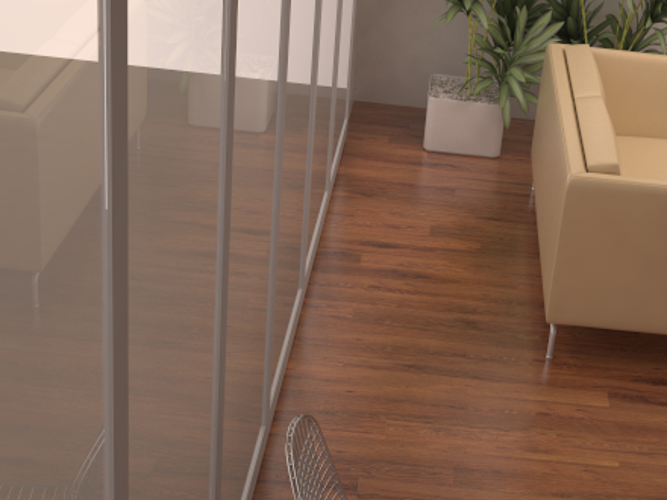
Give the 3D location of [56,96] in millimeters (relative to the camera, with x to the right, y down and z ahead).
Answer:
(-335, -188, 1684)

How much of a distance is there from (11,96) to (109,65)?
1.35 ft

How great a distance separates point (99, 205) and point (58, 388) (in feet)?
0.91

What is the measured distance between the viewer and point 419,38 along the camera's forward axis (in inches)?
306

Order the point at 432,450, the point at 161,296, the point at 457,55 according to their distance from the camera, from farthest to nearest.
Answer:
the point at 457,55
the point at 432,450
the point at 161,296

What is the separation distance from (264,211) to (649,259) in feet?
6.00

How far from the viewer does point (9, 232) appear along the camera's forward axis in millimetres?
1553

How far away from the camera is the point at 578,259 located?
16.8ft

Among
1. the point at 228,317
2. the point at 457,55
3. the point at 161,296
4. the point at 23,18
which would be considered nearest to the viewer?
the point at 23,18

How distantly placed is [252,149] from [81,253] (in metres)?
1.70

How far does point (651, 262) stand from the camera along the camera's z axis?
511 cm

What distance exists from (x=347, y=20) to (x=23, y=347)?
519cm

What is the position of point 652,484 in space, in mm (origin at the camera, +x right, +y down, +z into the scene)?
(1114, 821, 4593)

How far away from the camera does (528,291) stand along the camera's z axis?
5868 millimetres

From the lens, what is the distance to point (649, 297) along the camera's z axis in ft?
17.0

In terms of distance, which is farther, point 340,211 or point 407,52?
point 407,52

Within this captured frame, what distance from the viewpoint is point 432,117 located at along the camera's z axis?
7.22 metres

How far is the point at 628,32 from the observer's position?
7.19m

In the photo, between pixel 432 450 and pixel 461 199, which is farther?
pixel 461 199

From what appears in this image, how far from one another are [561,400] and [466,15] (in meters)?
3.25

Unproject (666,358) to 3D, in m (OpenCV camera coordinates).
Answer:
(1.37, 0.45, 5.40)

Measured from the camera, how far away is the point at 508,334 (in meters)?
5.51

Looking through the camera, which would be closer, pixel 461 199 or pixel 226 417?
pixel 226 417
